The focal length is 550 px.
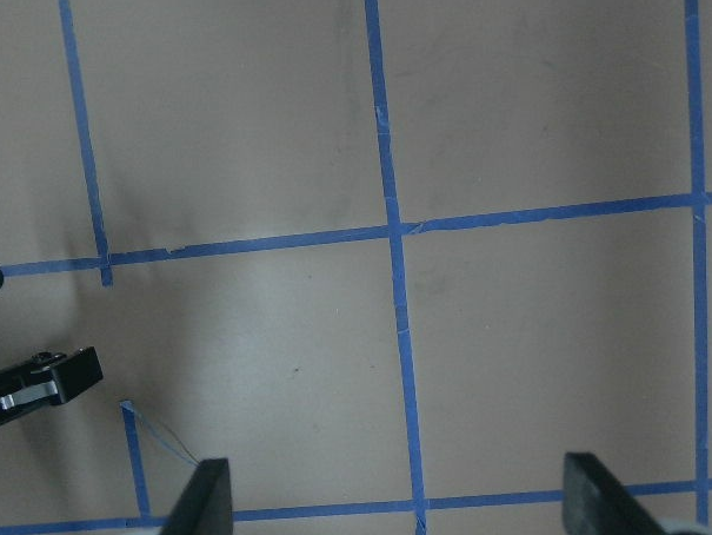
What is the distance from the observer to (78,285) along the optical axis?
0.464 meters

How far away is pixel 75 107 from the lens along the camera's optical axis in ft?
1.455

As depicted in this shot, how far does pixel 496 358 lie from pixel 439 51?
24.9 cm

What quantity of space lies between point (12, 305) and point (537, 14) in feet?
1.611

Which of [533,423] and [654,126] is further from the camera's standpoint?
[533,423]

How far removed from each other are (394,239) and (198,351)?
192 millimetres

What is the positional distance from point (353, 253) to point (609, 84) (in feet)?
0.773

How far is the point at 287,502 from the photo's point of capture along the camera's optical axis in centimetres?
48.1

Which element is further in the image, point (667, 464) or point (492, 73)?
point (667, 464)

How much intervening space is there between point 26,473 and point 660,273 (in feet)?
1.882

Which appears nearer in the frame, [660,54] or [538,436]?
[660,54]

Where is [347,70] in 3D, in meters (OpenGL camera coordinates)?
(-0.006, 0.154, -0.428)

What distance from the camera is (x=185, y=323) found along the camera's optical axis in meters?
0.464

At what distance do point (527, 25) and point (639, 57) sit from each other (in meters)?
0.088

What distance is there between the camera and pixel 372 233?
0.445m

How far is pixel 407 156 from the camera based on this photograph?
43.5cm

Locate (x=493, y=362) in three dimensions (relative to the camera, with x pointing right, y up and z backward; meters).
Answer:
(0.114, -0.079, -0.454)

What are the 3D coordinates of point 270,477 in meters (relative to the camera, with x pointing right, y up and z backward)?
(-0.075, -0.185, -0.479)

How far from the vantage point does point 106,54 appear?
1.432 ft

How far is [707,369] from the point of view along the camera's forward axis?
1.463ft

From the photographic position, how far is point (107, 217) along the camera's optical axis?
0.454m
